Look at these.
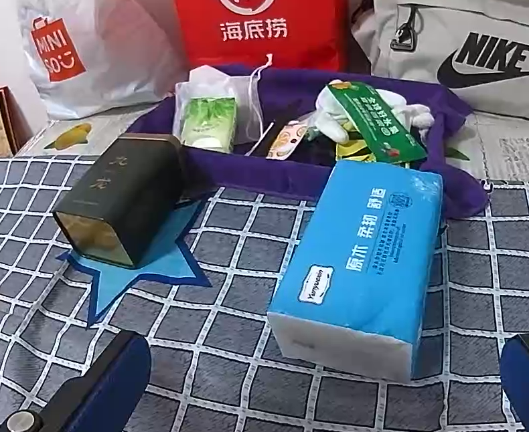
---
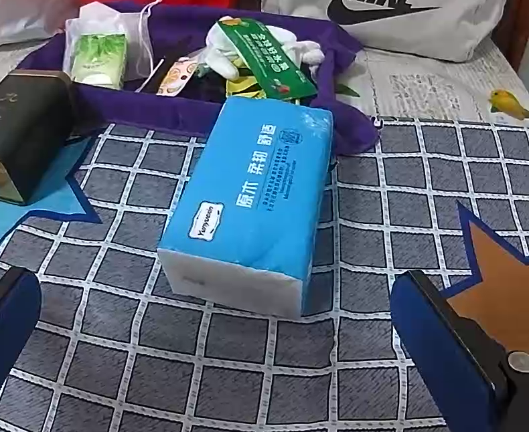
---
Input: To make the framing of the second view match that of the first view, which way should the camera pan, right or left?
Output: Left
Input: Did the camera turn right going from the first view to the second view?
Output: Yes
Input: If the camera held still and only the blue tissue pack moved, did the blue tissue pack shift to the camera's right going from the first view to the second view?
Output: No
